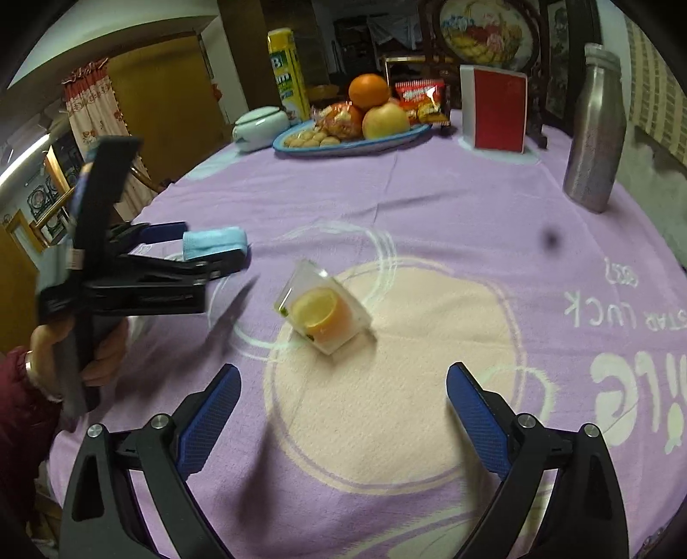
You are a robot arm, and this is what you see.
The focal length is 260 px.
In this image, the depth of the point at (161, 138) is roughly 56 in.
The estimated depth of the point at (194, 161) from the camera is 71 in.
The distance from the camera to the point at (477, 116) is 12 in.
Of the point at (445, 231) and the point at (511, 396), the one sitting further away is the point at (445, 231).
